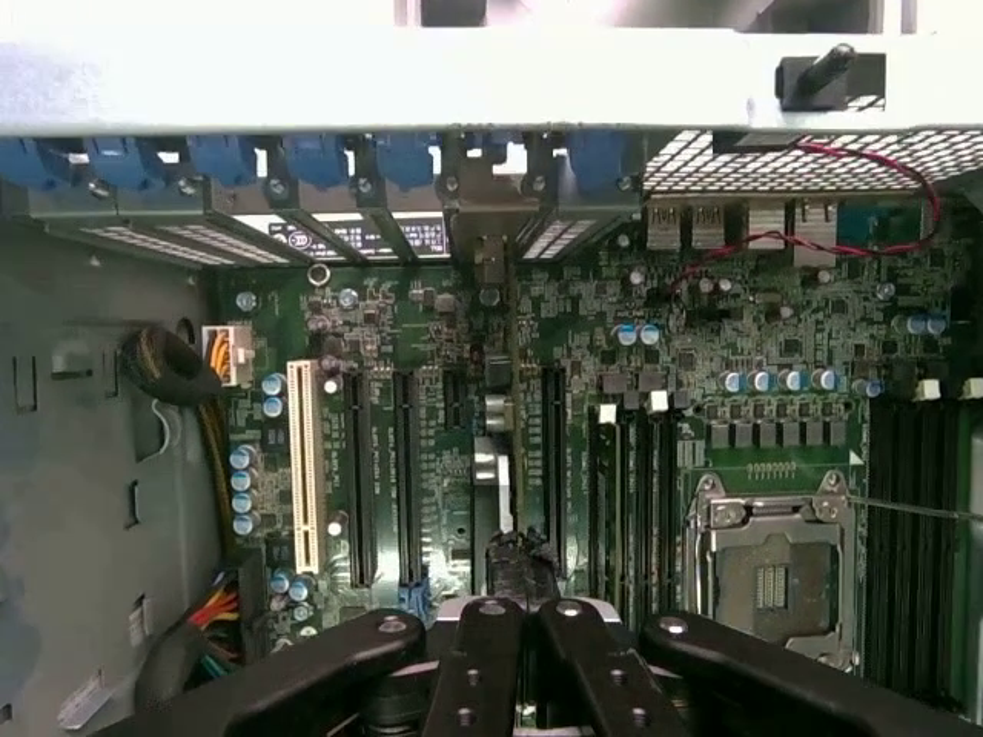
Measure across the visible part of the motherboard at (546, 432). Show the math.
Actual size ≈ 27.5 cm
Endpoints: (230, 423), (870, 442)
Size in the image = √((870 − 230)² + (442 − 423)²) = 640 px
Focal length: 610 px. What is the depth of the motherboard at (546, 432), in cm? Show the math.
Distance from the camera = focal length × actual size ÷ size in the image = 610 × 27.5 ÷ 640 = 26.2 cm
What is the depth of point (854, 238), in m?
0.25
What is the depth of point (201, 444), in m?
0.24
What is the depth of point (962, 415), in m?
0.26
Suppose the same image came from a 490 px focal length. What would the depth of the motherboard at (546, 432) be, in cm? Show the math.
Distance from the camera = focal length × actual size ÷ size in the image = 490 × 27.5 ÷ 640 = 21.1 cm
